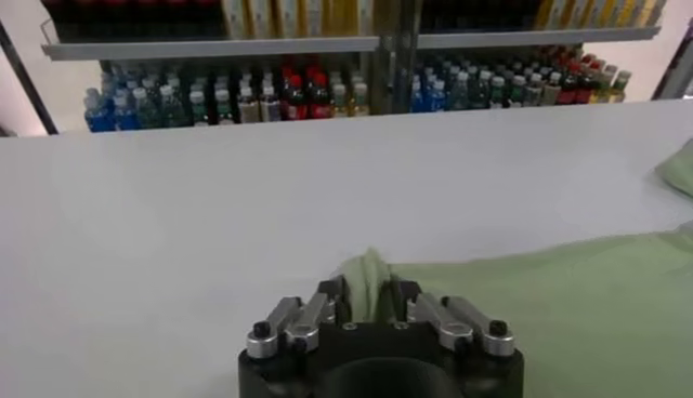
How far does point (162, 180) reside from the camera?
328 millimetres

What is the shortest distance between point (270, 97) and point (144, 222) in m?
0.88

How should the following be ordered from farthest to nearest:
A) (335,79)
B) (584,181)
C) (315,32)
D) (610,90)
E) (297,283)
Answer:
(610,90), (335,79), (315,32), (584,181), (297,283)

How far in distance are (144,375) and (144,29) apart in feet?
3.38

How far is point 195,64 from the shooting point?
3.948 ft

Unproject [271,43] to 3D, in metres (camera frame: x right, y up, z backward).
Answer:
(-0.210, 0.448, -0.990)

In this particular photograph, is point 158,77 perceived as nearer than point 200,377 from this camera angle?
No

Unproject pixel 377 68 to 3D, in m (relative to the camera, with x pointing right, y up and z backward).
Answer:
(0.094, 0.418, -1.096)

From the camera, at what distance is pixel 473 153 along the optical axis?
0.38 m

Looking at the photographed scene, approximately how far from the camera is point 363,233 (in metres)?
0.28

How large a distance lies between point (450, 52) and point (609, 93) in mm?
602

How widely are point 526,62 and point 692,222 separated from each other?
4.129 ft

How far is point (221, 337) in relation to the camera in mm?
208

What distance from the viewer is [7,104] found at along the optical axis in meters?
1.53

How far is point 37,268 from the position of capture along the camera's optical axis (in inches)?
9.64

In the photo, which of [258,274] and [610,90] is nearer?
[258,274]

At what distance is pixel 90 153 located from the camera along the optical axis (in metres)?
0.36

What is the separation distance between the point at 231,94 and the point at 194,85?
0.11 meters

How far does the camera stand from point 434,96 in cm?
118.8

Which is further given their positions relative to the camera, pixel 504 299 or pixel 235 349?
pixel 504 299

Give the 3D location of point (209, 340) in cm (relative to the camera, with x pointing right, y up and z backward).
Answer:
(-8.0, -7.9, -20.7)

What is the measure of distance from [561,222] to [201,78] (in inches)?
45.10

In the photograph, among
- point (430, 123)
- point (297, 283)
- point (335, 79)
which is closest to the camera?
point (297, 283)
